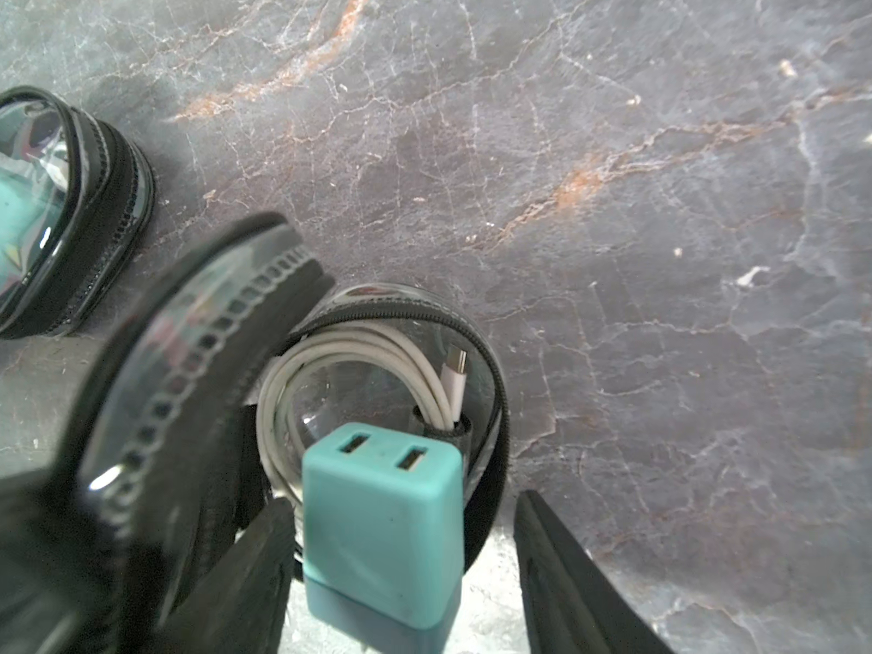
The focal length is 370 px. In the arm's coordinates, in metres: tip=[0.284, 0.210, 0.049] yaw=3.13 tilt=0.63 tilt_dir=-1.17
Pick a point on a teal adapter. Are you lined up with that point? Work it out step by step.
Teal adapter: pixel (381, 478)
Where the gripper would land if lowered vertically: (431, 479)
Offset right in the image ~ 0.001 m
Offset up in the image ~ 0.016 m
Image right, in the arm's axes = (cos(yaw), sin(yaw)) = (cos(3.13), sin(3.13)) = (-1.000, 0.012)
Image up, in the arm's axes = (-sin(yaw), cos(yaw)) = (-0.012, -1.000)
Move = offset right * image right + offset up * image up = 0.001 * (-1.000, 0.012) + 0.016 * (-0.012, -1.000) = (-0.001, -0.016) m
Target = tip + move = (0.284, 0.210) + (-0.001, -0.016) = (0.283, 0.194) m
Length of the move = sqrt((-0.001)**2 + (-0.016)**2) = 0.016 m
Lined up (within 0.02 m)? 0.016 < 0.02, so yes
